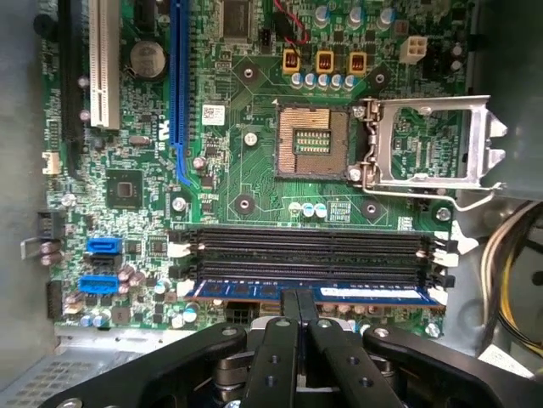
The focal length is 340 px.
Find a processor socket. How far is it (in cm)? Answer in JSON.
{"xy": [314, 140], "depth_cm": 19.3}
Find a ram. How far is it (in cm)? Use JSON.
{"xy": [373, 292], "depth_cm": 18.5}
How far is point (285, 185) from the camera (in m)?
0.197
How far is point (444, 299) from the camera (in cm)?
18.5
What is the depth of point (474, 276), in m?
0.212
